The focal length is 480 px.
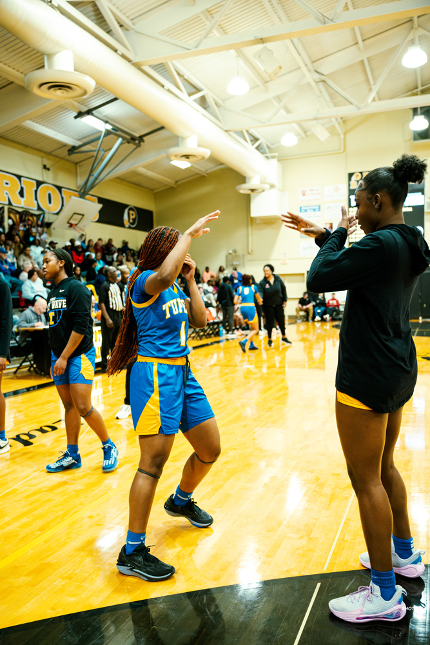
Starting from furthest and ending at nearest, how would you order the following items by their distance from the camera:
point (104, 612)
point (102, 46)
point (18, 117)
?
point (18, 117)
point (102, 46)
point (104, 612)

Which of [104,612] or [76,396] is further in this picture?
[76,396]

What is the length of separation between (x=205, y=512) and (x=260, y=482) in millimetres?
726

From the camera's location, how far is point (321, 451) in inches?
163

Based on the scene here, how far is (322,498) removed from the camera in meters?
3.20

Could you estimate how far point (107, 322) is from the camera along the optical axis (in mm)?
8047

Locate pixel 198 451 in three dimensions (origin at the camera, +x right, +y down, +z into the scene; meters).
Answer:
(-0.09, 0.69, 2.60)

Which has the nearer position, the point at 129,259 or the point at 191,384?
the point at 191,384

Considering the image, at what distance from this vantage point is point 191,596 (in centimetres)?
218

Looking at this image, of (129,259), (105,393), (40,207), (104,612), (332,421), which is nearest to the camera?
(104,612)

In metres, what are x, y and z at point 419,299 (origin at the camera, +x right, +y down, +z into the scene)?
(7.73, -0.87, 18.34)

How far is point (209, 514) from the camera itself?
9.87 feet

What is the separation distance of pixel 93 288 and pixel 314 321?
11679 mm

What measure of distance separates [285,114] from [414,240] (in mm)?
14495

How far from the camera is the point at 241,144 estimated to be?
1725 centimetres

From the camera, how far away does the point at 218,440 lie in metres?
2.59

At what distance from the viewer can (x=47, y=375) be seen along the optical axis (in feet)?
27.9

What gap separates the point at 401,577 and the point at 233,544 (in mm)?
861

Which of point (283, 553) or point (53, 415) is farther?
point (53, 415)

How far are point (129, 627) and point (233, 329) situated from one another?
13.1m

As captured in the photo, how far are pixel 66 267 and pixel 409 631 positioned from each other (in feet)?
10.3

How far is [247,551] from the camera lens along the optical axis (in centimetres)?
257

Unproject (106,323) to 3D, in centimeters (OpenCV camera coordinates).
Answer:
(-179, 2, 803)
